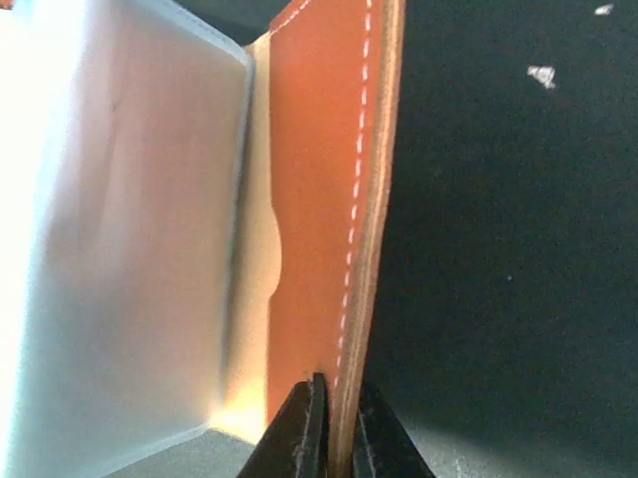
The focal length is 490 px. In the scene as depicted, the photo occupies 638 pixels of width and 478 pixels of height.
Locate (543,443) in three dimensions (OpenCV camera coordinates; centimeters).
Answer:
(5.2, 4.8, 11.1)

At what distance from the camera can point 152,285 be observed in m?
0.106

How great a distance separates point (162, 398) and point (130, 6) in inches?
3.27

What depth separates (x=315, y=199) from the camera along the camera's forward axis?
0.322ft

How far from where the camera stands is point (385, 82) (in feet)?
0.262

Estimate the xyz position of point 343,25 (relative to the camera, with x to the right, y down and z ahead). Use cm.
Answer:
(0.5, -4.0, 9.0)

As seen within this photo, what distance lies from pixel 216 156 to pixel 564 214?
82mm

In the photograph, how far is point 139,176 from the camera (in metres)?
0.100

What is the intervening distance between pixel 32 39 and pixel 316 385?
0.080 metres

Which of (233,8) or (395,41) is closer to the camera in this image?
(395,41)

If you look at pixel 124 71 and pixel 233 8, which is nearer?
pixel 124 71

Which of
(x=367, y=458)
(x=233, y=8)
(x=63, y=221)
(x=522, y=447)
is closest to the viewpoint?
(x=367, y=458)

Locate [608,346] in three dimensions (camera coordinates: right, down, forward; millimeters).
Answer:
(65, 24, 107)

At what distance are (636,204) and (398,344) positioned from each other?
6.2 centimetres

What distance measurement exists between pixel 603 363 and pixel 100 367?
0.352 feet

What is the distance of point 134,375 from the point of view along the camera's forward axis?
0.337 feet

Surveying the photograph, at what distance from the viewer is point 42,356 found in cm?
8.5

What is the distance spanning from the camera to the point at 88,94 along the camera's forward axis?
0.089 meters

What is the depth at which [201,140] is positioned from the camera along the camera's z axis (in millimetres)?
113

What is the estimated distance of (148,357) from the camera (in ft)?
0.348

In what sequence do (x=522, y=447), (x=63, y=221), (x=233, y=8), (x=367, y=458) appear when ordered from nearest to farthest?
(x=367, y=458), (x=63, y=221), (x=522, y=447), (x=233, y=8)

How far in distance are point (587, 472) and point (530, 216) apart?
2.35 inches

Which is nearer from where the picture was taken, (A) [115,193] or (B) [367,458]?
(B) [367,458]
